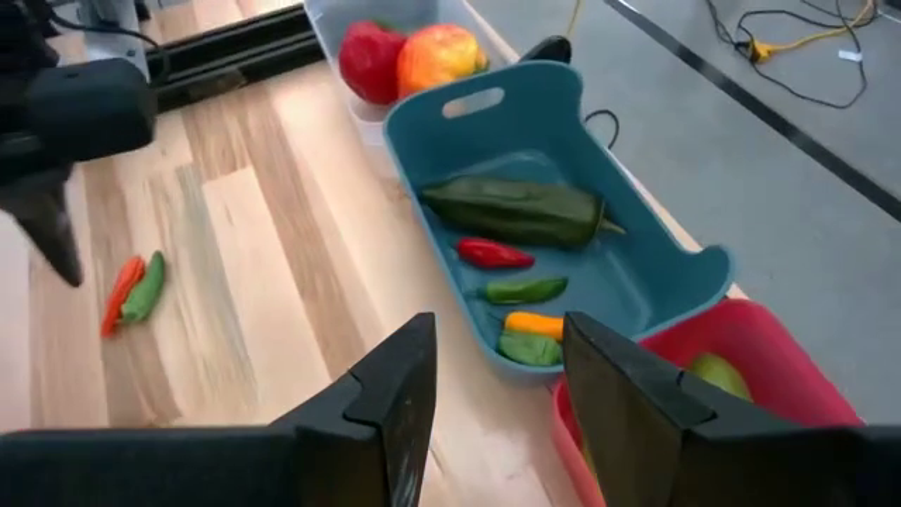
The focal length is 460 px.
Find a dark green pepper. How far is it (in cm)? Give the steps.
Position in the image: (514, 210)
Edges: (511, 242), (517, 180)
Apparent span = √((517 - 511)² + (242 - 180)²) = 62 px
Physical span ≈ 4.4 cm
Distance from the camera = focal length · physical span / apparent span = 460 · 4.4 / 62 = 32.6 cm
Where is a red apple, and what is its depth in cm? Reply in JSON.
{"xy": [369, 61], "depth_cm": 36.3}
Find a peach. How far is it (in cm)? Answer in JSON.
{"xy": [439, 58], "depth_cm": 33.2}
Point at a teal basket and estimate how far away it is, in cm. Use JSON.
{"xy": [563, 268], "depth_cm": 32.3}
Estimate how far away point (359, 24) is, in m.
0.373
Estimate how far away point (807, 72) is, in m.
1.655
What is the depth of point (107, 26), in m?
0.445
